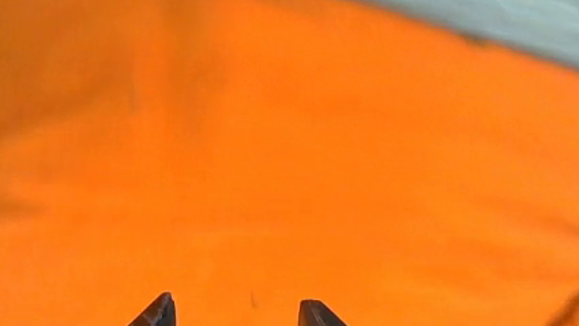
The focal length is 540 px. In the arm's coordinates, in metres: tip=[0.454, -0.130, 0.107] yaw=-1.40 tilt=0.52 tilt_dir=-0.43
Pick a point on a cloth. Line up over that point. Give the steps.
Cloth: at (119, 120)
Going straight down, the gripper lands at: (178, 198)
Offset right in the picture ~ -0.021 m
Offset up in the picture ~ 0.034 m
Picture right, in the arm's axes = (cos(yaw), sin(yaw)) = (cos(-1.40), sin(-1.40)) = (0.170, -0.985)
Picture up, in the arm's axes = (-sin(yaw), cos(yaw)) = (0.985, 0.170)
Move = offset right * picture right + offset up * picture up = -0.021 * (0.170, -0.985) + 0.034 * (0.985, 0.170) = (0.030, 0.026) m
Target = tip + move = (0.454, -0.130) + (0.030, 0.026) = (0.484, -0.104) m
Distance to move = sqrt(0.030**2 + 0.026**2) = 0.040 m
Lined up to begin with (within 0.02 m)? 0.040 >= 0.02, so no
